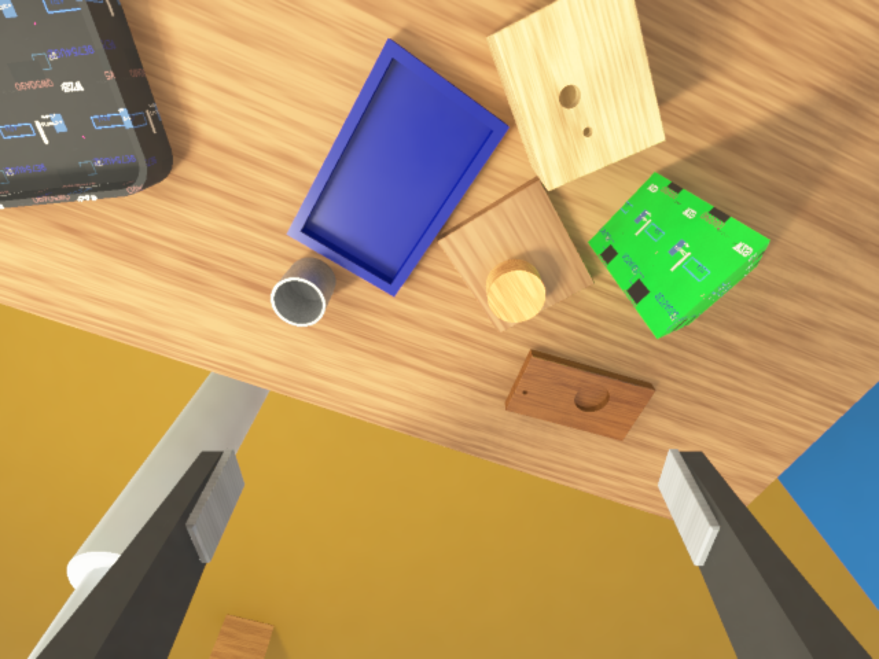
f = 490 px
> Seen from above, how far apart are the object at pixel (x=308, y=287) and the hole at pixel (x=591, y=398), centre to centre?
22.3 centimeters
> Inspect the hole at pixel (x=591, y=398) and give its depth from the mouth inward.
0.6 centimeters
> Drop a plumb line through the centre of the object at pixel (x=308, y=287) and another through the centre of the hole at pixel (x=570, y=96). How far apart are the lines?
19.1 centimeters
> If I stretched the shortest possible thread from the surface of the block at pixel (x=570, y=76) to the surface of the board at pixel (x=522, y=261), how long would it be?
0.6 centimeters
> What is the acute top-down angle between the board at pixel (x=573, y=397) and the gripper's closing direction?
18 degrees
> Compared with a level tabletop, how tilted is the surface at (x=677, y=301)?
90 degrees
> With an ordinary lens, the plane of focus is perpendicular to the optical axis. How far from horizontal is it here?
30 degrees
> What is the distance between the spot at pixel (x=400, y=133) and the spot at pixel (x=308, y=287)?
12.1 centimeters
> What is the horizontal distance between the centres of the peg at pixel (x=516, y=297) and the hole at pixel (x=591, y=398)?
11.5 centimeters
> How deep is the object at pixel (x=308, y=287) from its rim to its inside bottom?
3.4 centimeters
